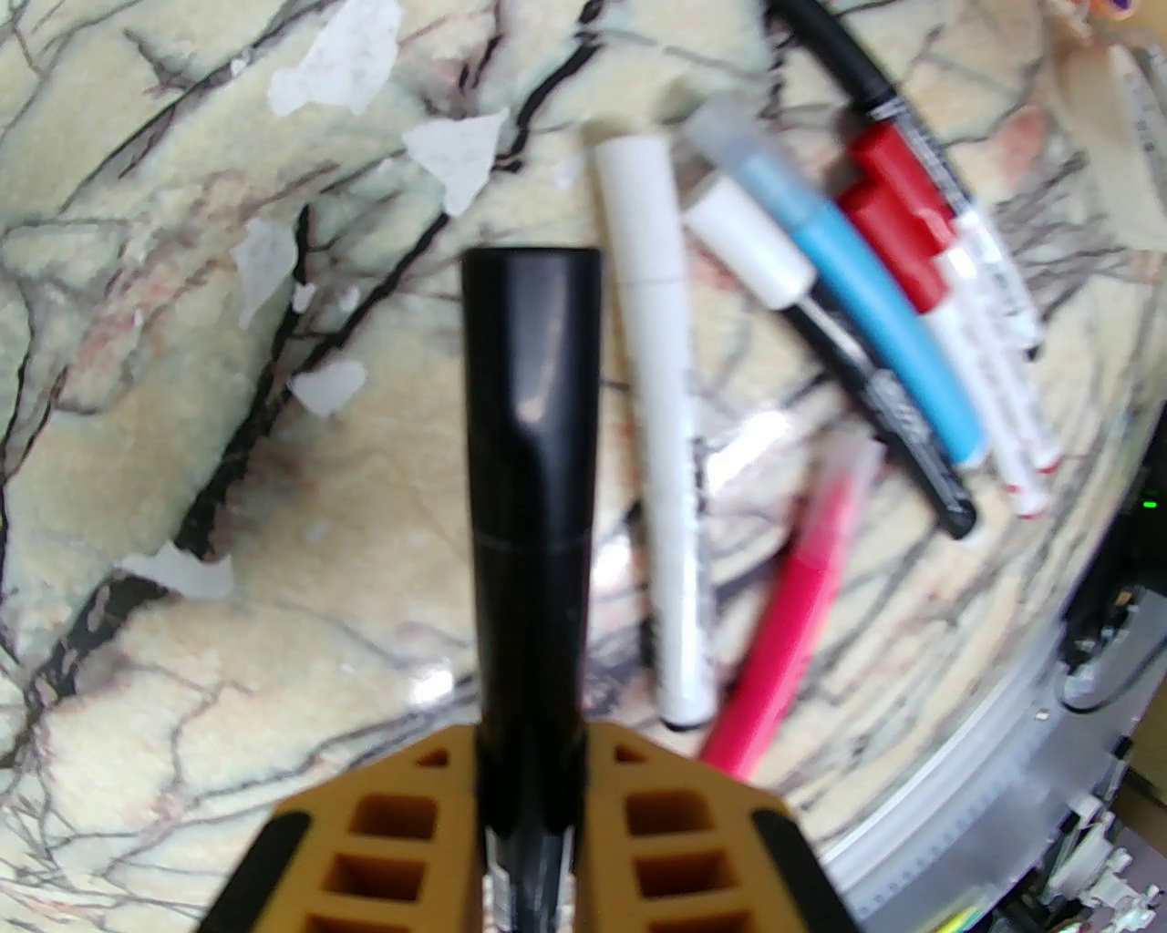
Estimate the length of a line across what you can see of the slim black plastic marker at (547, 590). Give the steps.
Real size ≈ 1.3 cm
Edge pixels: (475, 590), (587, 590)
Size in pixels = 587 - 475 = 112 px
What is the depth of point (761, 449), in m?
0.144
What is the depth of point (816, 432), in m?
0.147
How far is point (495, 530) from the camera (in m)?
0.063
